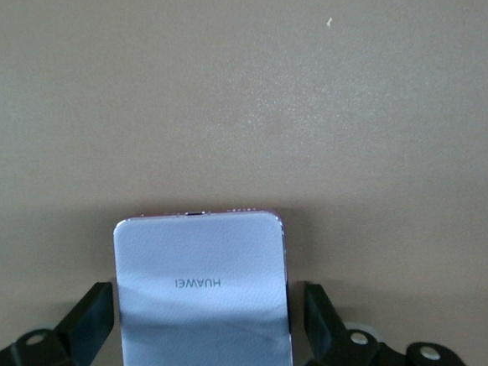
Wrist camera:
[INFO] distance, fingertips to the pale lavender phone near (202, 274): 0.03 meters
